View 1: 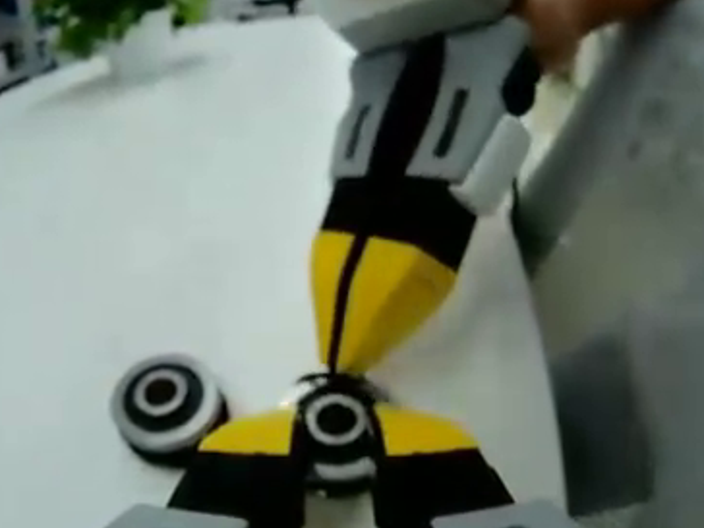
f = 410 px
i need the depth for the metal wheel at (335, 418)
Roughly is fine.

approximately 13 centimeters

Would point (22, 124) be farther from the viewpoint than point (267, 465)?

yes

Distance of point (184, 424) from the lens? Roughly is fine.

approximately 12 centimeters

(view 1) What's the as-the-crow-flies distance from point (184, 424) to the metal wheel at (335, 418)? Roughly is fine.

approximately 5 centimeters

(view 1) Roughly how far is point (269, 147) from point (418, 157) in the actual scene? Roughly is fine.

approximately 25 centimeters

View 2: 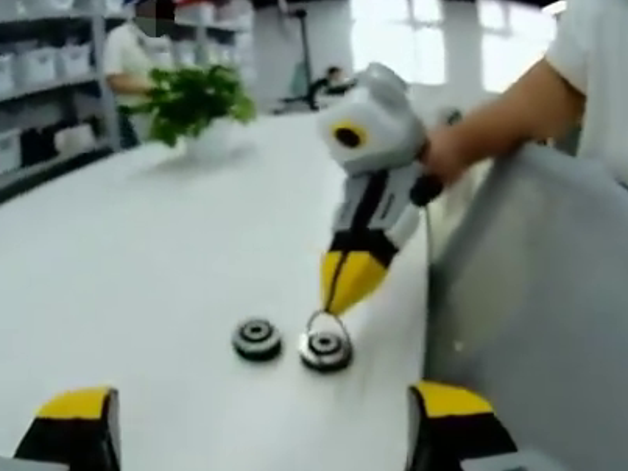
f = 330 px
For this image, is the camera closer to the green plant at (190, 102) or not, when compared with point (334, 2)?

yes

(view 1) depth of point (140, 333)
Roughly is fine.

approximately 18 centimeters

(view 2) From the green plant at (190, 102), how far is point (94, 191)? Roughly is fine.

approximately 36 centimeters

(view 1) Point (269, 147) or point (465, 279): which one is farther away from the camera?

point (269, 147)

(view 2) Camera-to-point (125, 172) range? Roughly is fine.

approximately 91 centimeters

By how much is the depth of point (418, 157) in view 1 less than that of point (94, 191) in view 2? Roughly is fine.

62 centimeters

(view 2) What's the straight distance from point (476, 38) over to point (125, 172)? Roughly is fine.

approximately 517 centimeters

